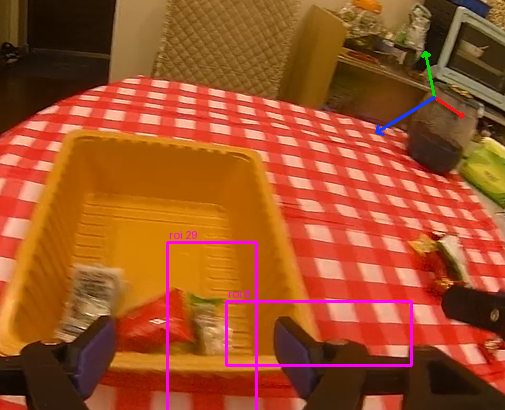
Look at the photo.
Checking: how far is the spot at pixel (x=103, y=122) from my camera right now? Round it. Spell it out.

fifty-five centimetres

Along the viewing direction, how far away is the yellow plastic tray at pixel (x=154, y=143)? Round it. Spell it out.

forty-one centimetres

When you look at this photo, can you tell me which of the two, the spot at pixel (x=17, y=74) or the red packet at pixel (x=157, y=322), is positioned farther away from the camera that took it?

the spot at pixel (x=17, y=74)

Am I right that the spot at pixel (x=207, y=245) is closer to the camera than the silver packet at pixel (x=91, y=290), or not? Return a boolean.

false

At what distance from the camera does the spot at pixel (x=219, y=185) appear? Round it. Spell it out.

forty-five centimetres

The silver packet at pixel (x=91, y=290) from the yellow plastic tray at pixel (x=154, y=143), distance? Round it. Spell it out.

eighteen centimetres

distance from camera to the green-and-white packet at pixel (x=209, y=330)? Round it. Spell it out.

thirty centimetres

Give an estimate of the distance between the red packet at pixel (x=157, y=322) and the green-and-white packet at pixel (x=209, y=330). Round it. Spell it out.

five centimetres

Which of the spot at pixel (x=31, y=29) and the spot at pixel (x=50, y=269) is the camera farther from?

the spot at pixel (x=31, y=29)

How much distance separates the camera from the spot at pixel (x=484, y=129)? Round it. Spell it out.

one hundred thirty-nine centimetres

